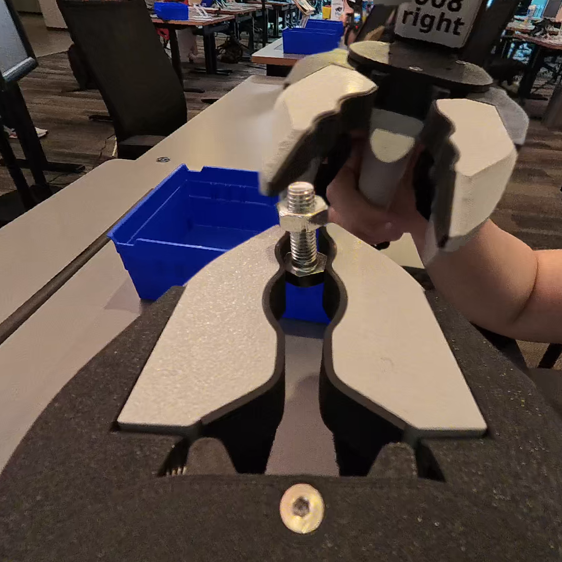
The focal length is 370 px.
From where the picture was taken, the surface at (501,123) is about 5.2 in away.
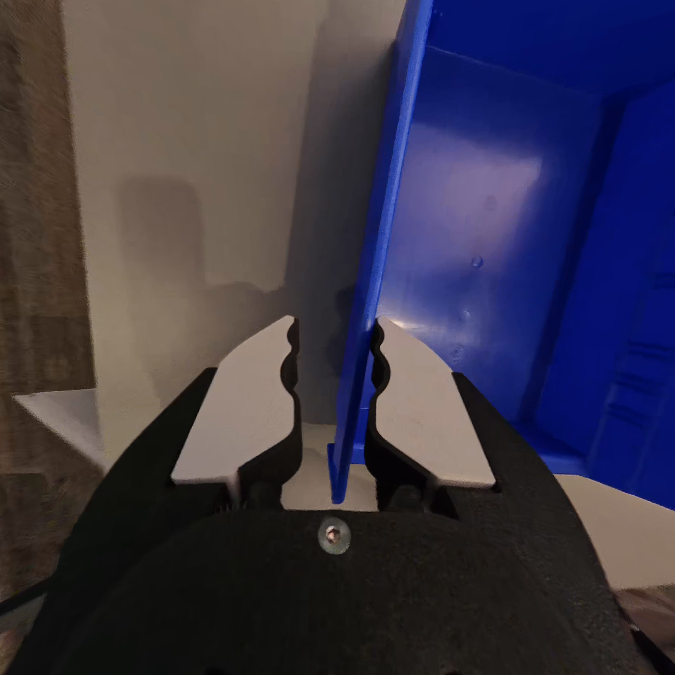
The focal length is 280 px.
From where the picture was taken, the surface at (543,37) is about 6.8 in away.
